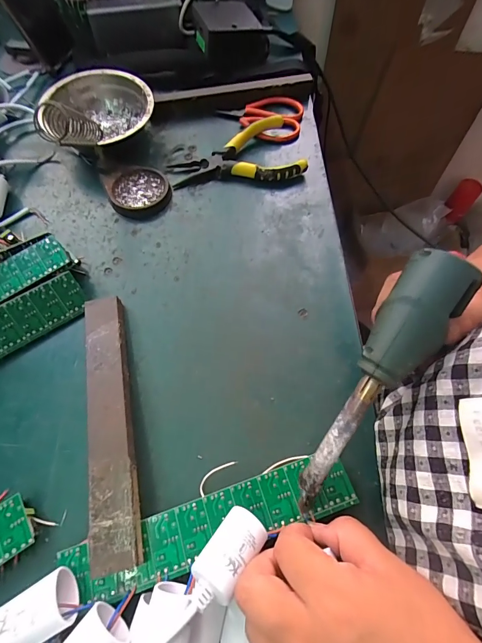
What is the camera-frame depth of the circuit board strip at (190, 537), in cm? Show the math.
Opposite edges: (76, 580), (348, 474)
Physical span parallel to the image plane ≈ 20.0 cm
Span in the image = sqrt((348 - 76)^2 + (580 - 474)^2) = 292 px
Focal length ≈ 330 px
Distance = focal length * physical span / span in the image = 330 * 20.0 / 292 = 22.6 cm
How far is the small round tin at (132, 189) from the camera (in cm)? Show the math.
Opposite edges: (106, 193), (172, 193)
Physical span parallel to the image plane ≈ 7.4 cm
Span in the image = 172 - 106 = 66 px
Distance = focal length * physical span / span in the image = 330 * 7.4 / 66 = 37.0 cm
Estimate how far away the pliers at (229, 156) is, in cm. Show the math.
Opposite edges: (173, 188), (307, 161)
Physical span parallel to the image plane ≈ 16.1 cm
Span in the image = sqrt((307 - 173)^2 + (188 - 161)^2) = 137 px
Distance = focal length * physical span / span in the image = 330 * 16.1 / 137 = 38.8 cm
